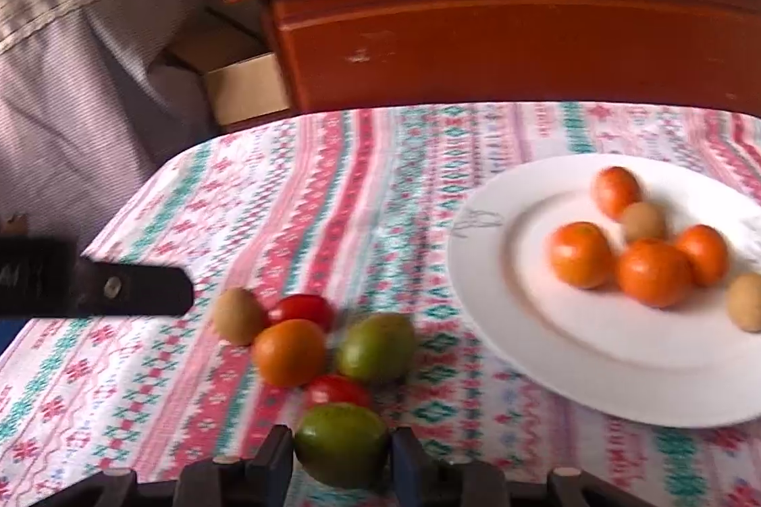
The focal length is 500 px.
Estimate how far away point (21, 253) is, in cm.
10.0
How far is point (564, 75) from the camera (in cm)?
33.0
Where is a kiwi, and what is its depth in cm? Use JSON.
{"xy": [239, 315], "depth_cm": 23.2}
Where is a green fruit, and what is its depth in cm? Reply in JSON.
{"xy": [344, 451], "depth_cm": 13.6}
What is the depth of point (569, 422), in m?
0.17
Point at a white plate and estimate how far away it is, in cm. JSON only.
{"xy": [536, 339], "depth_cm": 19.0}
